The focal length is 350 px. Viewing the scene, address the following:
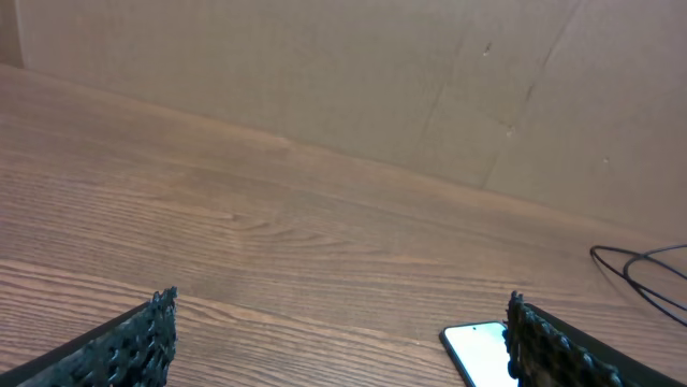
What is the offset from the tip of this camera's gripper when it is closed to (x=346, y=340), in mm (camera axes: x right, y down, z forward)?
(2, 89, 197)

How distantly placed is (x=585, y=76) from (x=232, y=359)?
65.1 centimetres

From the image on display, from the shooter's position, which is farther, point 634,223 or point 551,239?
point 634,223

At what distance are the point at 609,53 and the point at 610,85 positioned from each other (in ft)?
0.174

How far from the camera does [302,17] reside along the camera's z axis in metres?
0.533

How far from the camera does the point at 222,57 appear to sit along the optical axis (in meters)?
0.560

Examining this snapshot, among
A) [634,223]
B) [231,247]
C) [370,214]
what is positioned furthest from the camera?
[634,223]

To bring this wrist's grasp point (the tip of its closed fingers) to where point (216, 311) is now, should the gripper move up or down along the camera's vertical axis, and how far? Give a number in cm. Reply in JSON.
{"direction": "down", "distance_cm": 6.1}

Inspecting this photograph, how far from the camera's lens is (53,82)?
55.3cm

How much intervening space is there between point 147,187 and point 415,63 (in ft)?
1.407

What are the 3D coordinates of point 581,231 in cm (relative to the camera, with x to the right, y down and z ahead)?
(41.9, 6.6, 61.4)

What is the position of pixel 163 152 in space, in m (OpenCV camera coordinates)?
(-0.243, -0.057, 0.465)

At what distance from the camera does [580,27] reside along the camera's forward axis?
534 mm

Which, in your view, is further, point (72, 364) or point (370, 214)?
point (370, 214)

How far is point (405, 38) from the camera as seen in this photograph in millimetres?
545

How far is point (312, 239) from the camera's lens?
1.298ft

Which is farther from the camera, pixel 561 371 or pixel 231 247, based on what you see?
pixel 231 247

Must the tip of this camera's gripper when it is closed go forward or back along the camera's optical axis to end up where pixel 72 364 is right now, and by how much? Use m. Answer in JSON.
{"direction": "back", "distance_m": 0.035}

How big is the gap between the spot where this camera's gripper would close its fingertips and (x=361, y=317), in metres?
0.237

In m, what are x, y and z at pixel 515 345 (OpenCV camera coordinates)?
(0.046, 0.041, 0.094)

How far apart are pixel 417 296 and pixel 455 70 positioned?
0.383m

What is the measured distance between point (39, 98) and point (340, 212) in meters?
0.463

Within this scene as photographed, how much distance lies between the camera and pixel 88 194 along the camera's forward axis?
1.172ft

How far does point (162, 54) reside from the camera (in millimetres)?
558

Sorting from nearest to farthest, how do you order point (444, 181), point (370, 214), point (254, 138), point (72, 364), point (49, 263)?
point (72, 364)
point (49, 263)
point (370, 214)
point (254, 138)
point (444, 181)

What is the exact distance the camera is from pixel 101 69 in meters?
0.569

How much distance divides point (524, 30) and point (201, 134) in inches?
20.70
